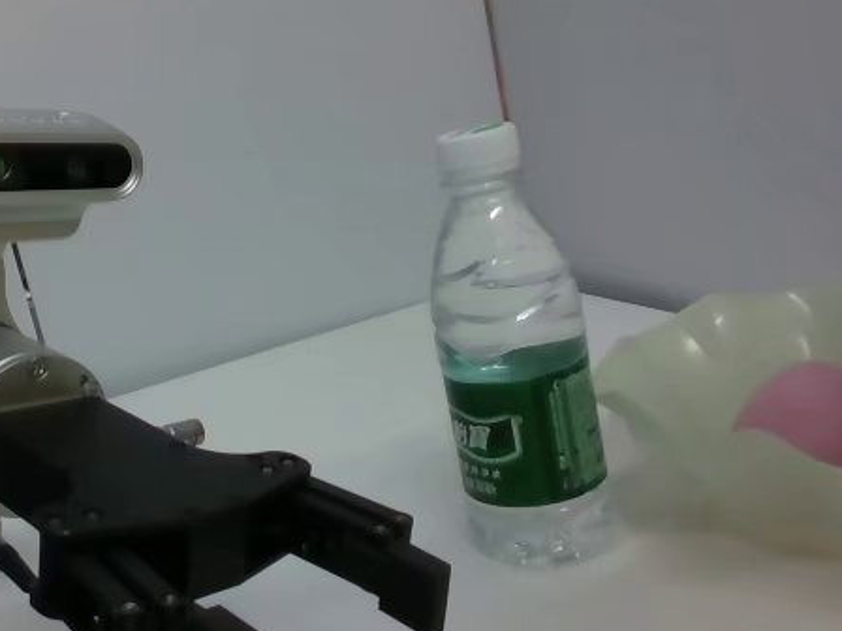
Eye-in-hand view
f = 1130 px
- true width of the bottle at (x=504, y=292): 5.7cm
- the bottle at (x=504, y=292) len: 17.7cm
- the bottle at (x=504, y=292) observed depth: 44.3cm
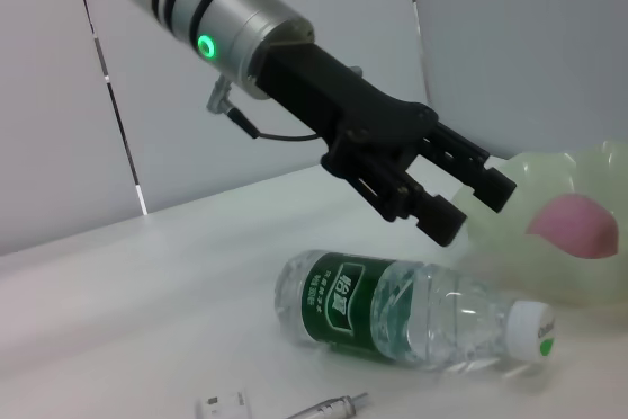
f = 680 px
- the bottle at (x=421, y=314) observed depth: 39.2cm
